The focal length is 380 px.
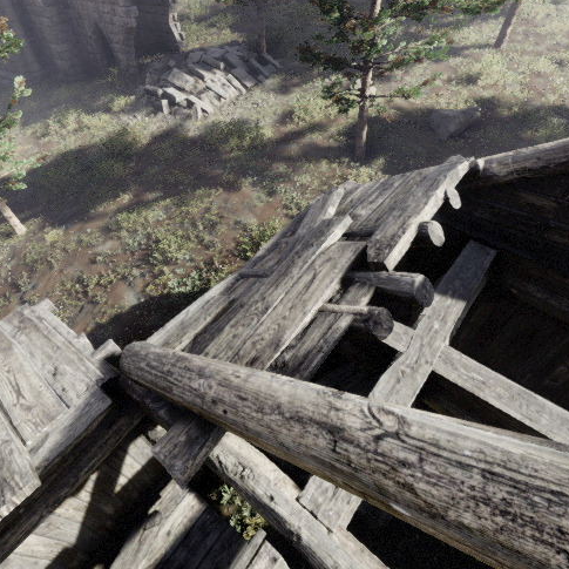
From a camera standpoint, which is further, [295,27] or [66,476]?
[295,27]

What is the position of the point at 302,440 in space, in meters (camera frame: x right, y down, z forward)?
(0.08, 0.82, 2.03)

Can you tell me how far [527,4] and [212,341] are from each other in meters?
24.3

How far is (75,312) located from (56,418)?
7.21 m

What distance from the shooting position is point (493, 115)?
47.2 ft

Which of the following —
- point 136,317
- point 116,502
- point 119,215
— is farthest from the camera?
point 119,215

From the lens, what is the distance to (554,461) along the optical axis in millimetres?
1333

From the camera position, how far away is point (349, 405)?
6.44ft

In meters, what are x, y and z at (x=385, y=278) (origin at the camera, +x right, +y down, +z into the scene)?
(0.95, -0.07, 3.70)

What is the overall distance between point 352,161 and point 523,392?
1004 cm

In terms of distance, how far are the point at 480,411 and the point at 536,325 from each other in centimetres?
288

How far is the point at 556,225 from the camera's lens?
5.22 meters

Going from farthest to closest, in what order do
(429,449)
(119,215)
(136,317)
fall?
(119,215) → (136,317) → (429,449)

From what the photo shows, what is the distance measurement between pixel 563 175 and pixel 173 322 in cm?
520

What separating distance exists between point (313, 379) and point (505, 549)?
7365mm

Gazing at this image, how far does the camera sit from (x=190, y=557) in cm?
565

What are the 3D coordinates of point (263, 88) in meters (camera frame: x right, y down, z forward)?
(-0.99, -8.69, 16.20)

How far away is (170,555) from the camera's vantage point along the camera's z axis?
566 cm

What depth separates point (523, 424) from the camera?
3.94 m

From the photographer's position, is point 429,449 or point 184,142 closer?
point 429,449

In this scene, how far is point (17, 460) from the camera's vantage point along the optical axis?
137 inches

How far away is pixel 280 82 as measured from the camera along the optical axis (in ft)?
53.7

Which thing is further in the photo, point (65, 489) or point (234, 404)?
point (65, 489)
